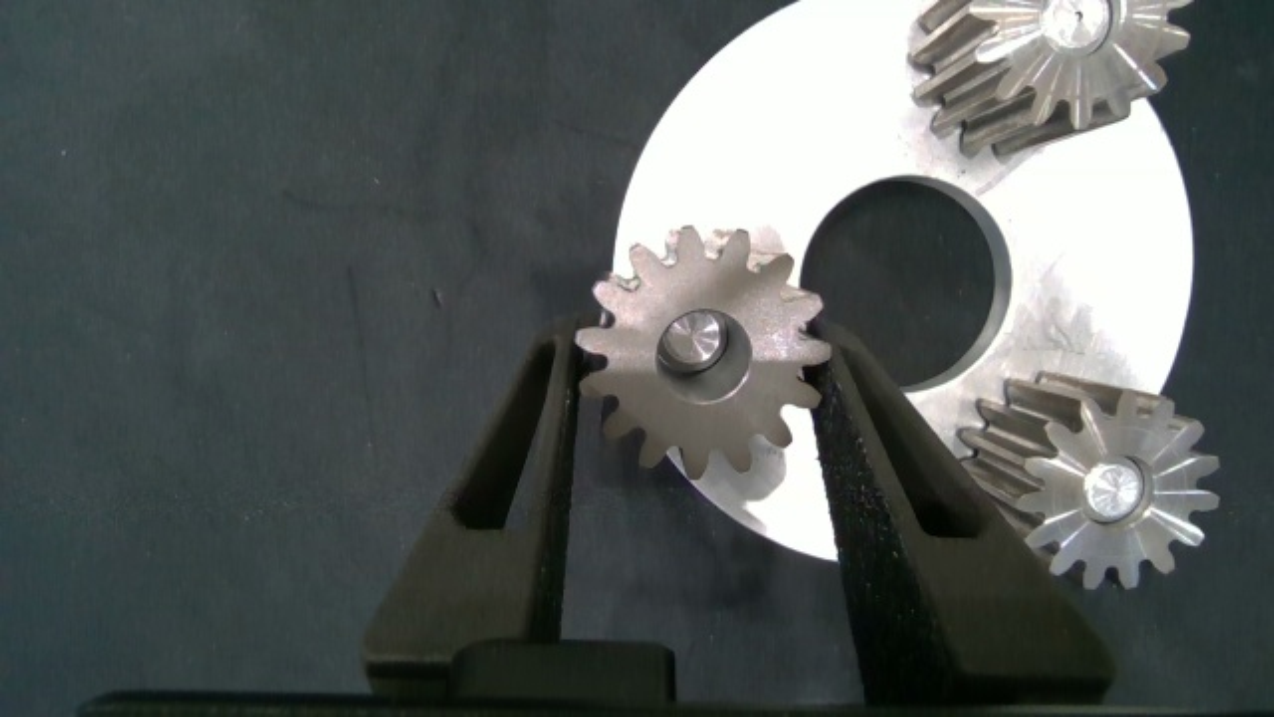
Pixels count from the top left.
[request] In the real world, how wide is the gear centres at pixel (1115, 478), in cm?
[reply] 1.1
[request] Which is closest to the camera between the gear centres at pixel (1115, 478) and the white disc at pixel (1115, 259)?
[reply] gear centres
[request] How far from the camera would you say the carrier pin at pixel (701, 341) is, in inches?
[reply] 4.9
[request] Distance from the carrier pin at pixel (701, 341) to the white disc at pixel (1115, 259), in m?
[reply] 0.107
